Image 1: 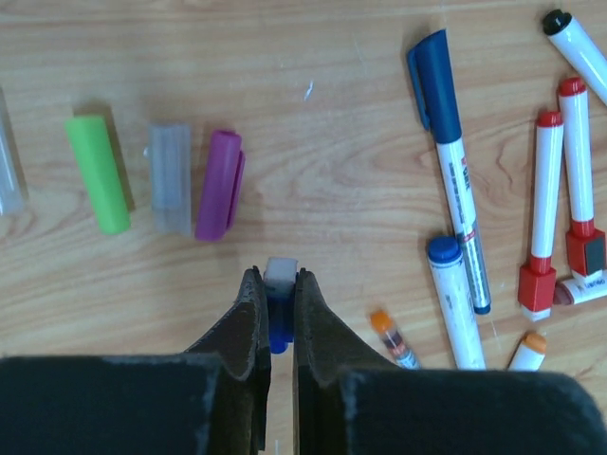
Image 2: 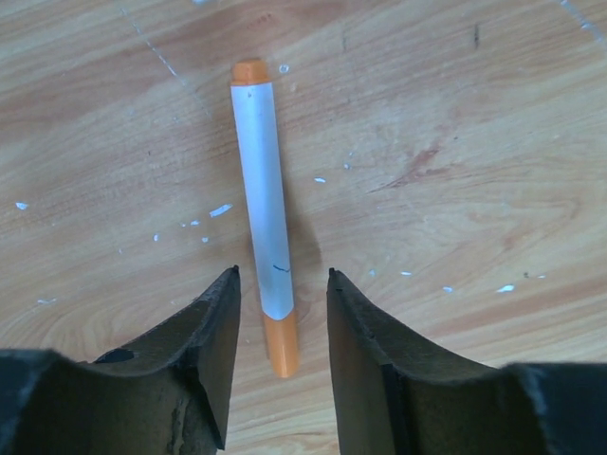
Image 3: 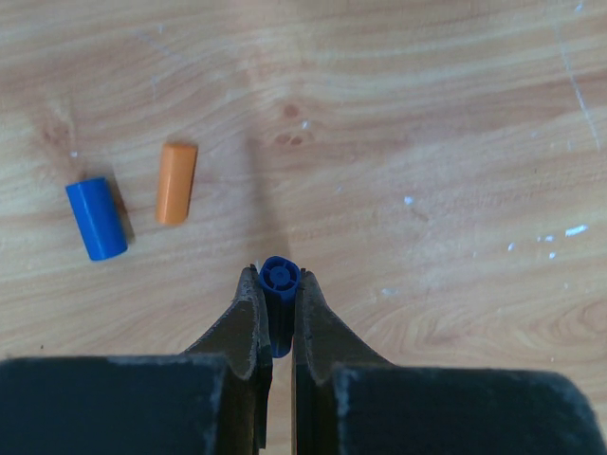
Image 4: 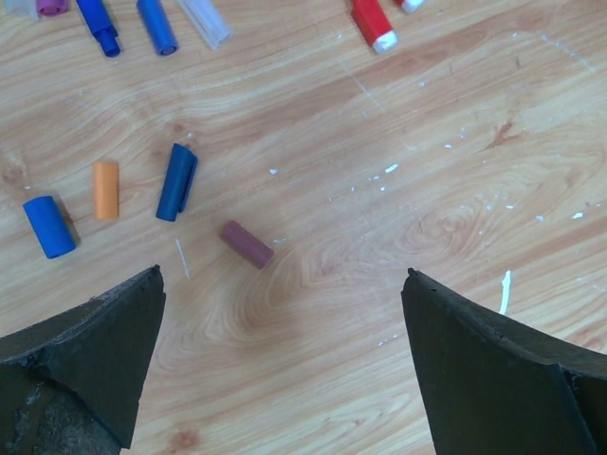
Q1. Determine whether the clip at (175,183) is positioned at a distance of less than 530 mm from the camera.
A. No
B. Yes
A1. B.

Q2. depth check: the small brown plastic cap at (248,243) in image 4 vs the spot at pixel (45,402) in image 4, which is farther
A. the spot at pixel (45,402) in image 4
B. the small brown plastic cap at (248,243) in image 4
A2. B.

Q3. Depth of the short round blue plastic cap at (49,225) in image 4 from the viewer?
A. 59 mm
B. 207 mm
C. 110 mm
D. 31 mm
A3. B.

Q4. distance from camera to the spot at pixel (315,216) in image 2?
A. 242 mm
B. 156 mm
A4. B.

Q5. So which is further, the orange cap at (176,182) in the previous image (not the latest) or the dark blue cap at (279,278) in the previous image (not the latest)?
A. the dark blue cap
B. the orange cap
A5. B.

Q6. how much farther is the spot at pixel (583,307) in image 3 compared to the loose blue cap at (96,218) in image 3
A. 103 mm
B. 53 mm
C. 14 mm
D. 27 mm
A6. D.

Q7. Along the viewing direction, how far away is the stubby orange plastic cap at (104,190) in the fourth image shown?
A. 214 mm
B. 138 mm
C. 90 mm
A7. A.

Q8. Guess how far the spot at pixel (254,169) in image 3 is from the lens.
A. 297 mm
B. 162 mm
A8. B.

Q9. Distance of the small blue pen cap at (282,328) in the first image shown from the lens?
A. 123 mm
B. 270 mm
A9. A.

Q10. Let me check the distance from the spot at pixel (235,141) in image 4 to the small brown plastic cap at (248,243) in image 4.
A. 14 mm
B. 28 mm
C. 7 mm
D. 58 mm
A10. D.

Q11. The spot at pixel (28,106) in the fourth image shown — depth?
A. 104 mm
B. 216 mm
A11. B.

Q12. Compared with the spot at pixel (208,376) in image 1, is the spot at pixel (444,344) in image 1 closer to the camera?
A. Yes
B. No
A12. B.

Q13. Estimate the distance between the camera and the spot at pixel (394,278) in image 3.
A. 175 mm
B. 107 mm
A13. A.

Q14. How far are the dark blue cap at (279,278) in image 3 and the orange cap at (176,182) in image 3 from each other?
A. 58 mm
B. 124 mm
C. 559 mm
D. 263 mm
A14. A.

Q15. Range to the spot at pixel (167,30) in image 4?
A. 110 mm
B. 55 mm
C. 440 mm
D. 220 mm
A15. D.

